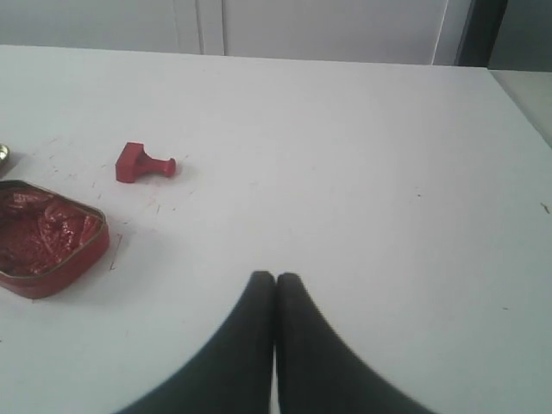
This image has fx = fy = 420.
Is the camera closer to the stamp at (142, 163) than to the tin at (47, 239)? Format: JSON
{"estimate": false}
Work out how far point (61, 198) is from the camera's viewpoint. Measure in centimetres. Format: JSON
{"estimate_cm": 36.6}
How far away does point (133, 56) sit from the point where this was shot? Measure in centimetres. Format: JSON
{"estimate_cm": 69.5}
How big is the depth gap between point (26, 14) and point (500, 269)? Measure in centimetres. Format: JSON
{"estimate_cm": 60.5}
